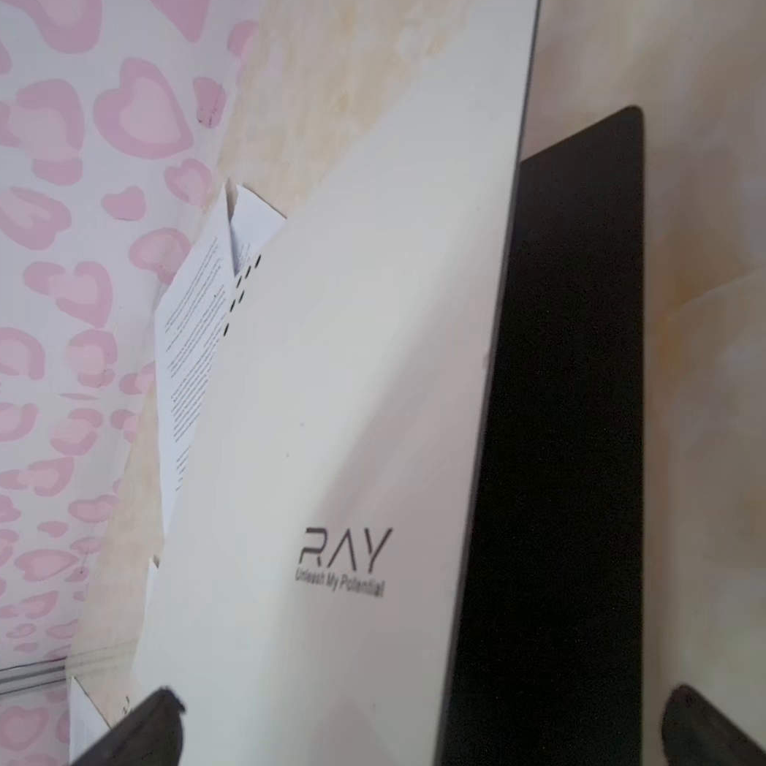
### What 3D move, in the hand's own frame, puts the fingertips on the cover at 327,450?
A. 1.1 inches left, 0.3 inches up and 3.3 inches forward B. 1.1 inches right, 0.3 inches up and 3.3 inches forward
A

